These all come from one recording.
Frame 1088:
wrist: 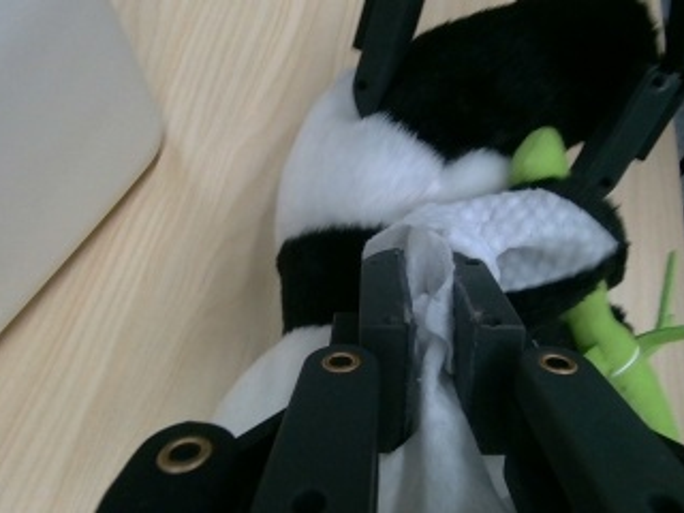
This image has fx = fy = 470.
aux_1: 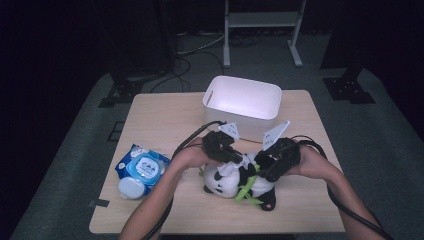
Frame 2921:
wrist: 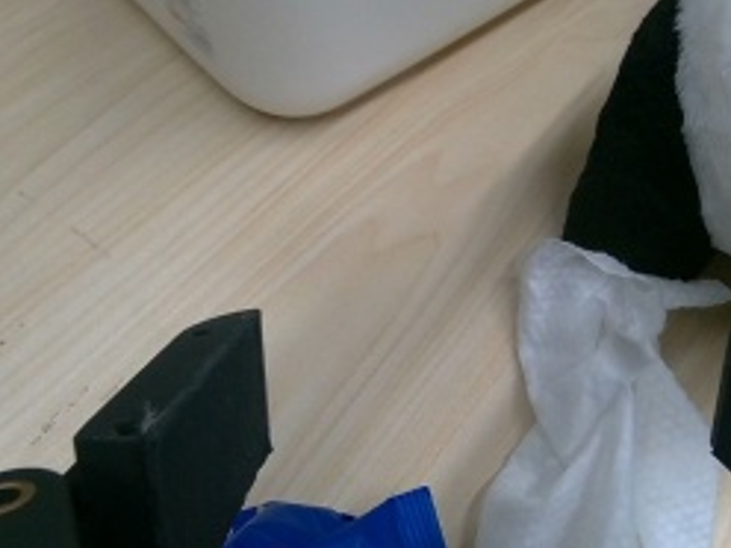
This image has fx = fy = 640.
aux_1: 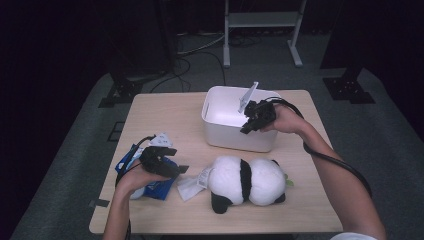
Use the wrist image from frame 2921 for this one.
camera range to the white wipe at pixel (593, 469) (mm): 165
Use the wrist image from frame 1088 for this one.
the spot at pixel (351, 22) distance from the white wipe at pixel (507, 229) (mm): 268
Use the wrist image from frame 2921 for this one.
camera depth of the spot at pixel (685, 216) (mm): 171
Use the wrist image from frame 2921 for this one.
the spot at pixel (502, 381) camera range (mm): 201
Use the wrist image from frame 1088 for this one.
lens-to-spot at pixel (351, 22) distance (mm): 315
